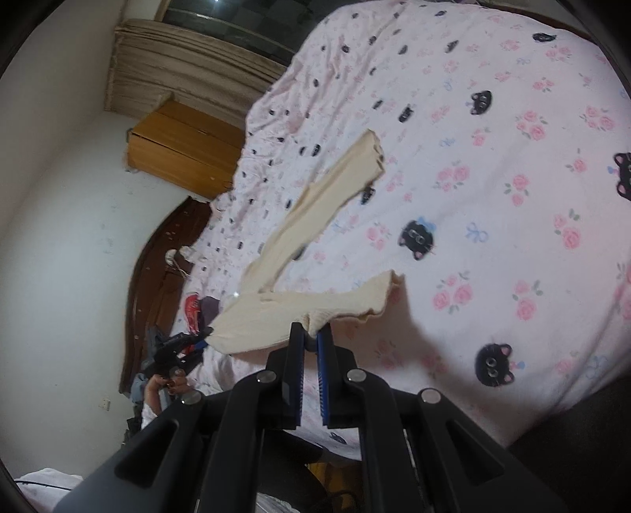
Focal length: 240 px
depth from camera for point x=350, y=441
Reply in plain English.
24.9 centimeters or so.
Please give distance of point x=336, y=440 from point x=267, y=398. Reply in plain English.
Around 29.1 centimeters, point to point.
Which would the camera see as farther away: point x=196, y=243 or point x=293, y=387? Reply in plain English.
Point x=196, y=243, by depth.
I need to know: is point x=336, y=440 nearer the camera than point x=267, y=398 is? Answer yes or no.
No.
